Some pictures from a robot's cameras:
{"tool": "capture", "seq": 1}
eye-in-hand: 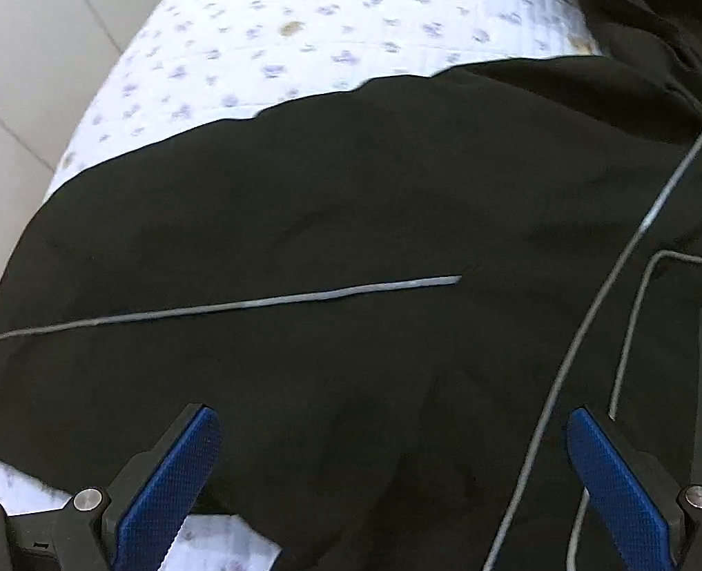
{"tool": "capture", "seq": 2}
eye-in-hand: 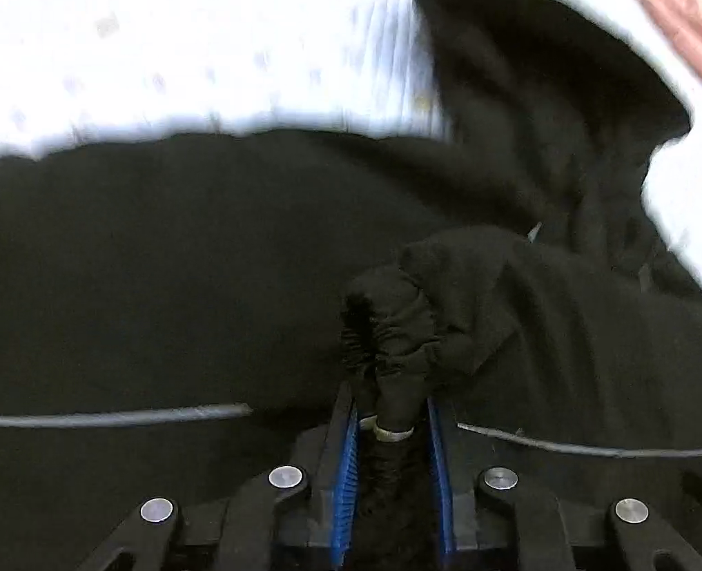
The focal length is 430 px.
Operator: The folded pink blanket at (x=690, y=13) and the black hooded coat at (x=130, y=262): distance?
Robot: I'd say 1268 mm.
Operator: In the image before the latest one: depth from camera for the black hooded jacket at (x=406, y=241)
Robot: Depth: 183 mm.
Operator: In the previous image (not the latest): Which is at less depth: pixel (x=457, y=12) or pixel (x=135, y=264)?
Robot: Pixel (x=135, y=264).
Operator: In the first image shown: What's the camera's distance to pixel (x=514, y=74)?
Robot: 212 mm.
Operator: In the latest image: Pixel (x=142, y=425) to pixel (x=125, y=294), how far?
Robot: About 47 mm.
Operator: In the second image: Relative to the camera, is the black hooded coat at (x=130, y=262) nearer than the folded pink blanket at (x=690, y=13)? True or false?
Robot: True
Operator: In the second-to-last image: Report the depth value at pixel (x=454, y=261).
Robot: Looks like 176 mm.
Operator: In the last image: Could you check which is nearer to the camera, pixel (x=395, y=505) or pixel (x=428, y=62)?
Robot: Pixel (x=395, y=505) is closest.
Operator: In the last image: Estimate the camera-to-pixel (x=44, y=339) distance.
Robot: Maybe 124 mm.
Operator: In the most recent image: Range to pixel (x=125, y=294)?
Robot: 140 mm from the camera.
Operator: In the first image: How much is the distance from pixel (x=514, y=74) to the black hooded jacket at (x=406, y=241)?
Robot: Somewhere around 127 mm.
